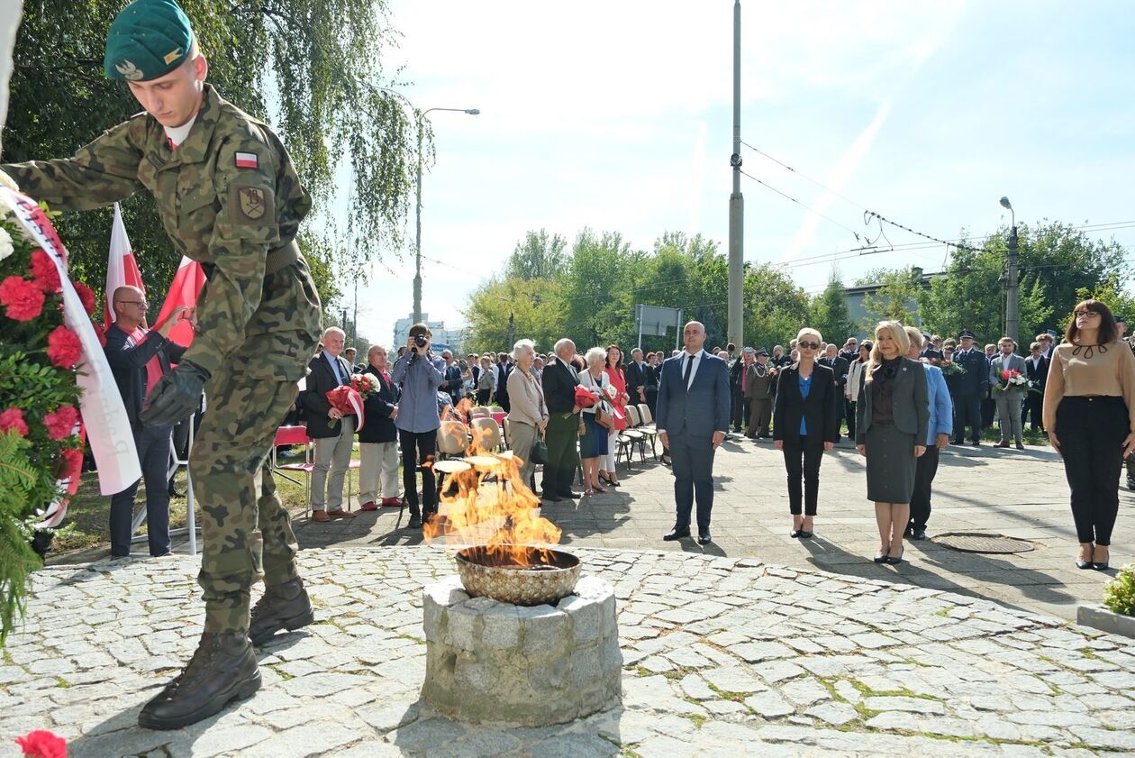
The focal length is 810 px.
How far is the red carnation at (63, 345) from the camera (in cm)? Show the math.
Edges: (63, 325), (63, 369)
Physical size ≈ 15.2 cm
Size in pixels = 369 - 325 = 44 px
Depth = focal length · physical size / size in pixels = 810 · 15.2 / 44 = 279.8 cm
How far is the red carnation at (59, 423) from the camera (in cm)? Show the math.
Edges: (43, 421), (79, 421)
Physical size ≈ 12.4 cm
Size in pixels = 79 - 43 = 36 px
Depth = focal length · physical size / size in pixels = 810 · 12.4 / 36 = 279.0 cm
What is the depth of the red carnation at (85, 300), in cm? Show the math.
Edges: (73, 281), (91, 316)
Physical size ≈ 15.3 cm
Size in pixels = √((91 - 73)² + (316 - 281)²) = 39 px
Depth = focal length · physical size / size in pixels = 810 · 15.3 / 39 = 317.8 cm
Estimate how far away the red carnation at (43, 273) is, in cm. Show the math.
Edges: (37, 247), (51, 293)
Physical size ≈ 16.5 cm
Size in pixels = √((51 - 37)² + (293 - 247)²) = 48 px
Depth = focal length · physical size / size in pixels = 810 · 16.5 / 48 = 278.4 cm
